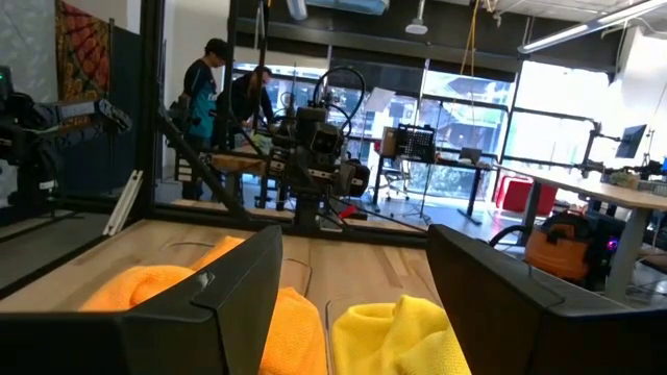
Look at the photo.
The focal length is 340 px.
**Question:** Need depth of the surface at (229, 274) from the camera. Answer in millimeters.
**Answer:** Along the camera's viewing axis, the surface at (229, 274) is 69 mm out.

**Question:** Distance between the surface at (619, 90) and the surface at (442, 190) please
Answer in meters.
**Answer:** The distance from the surface at (619, 90) to the surface at (442, 190) is 2.548 m.

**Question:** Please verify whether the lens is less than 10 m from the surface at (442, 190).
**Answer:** yes

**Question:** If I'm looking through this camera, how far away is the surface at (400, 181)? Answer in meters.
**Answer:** The distance from the camera to the surface at (400, 181) is 4.565 m.

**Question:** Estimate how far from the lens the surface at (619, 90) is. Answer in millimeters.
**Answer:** The surface at (619, 90) lies at roughly 4303 mm from the camera.

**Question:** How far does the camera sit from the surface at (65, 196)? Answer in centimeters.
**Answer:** Along the camera's viewing axis, the surface at (65, 196) is 76.4 cm out.

